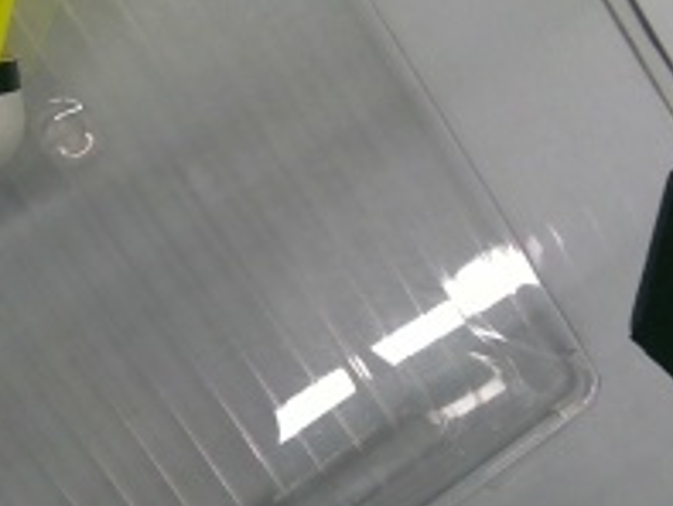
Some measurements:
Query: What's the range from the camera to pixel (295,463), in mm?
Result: 181 mm
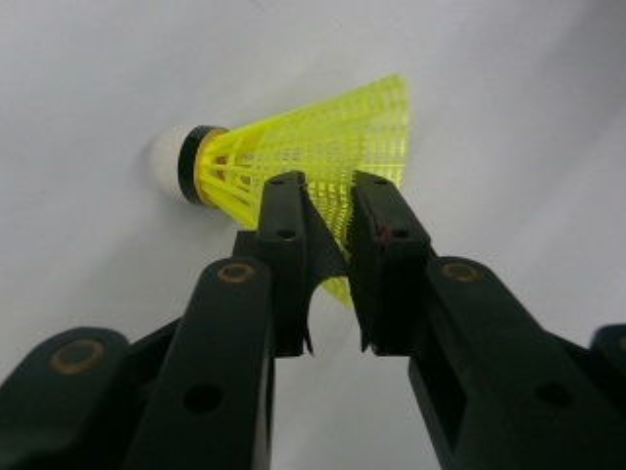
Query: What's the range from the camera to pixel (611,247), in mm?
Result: 186 mm
